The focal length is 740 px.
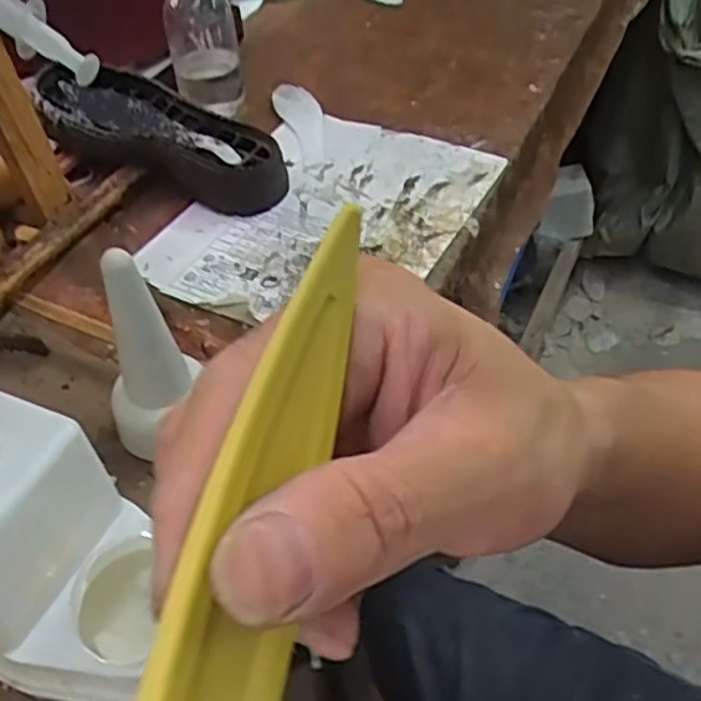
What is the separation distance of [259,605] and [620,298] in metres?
1.469

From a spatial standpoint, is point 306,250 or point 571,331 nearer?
point 306,250

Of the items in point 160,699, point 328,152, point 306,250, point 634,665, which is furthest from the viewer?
point 328,152

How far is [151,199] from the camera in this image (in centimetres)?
68.1

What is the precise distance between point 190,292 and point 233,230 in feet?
0.274

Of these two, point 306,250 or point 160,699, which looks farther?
point 306,250

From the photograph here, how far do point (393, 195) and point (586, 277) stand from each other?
2.956 feet

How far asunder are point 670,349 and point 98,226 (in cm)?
111.7

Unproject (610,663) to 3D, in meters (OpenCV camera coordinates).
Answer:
(0.192, 0.230, 0.545)

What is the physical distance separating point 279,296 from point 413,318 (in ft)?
1.460

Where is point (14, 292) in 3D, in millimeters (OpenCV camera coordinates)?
(-278, -48, 613)

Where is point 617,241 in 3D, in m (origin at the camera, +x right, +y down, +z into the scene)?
(0.513, -0.209, 1.424)

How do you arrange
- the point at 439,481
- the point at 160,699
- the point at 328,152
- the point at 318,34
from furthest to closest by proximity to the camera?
the point at 318,34, the point at 328,152, the point at 439,481, the point at 160,699

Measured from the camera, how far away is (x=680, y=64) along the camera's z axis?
115.6cm

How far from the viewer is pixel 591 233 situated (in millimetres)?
1388

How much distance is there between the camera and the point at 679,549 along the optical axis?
319 millimetres

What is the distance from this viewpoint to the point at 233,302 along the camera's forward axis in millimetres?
595

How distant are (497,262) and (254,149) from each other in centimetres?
25.9

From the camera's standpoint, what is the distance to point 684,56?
3.692 ft

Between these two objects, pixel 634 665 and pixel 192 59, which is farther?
pixel 192 59

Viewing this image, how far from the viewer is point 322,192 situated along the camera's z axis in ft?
2.266

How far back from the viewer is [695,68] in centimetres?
118.3

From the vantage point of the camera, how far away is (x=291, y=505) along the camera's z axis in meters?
0.126
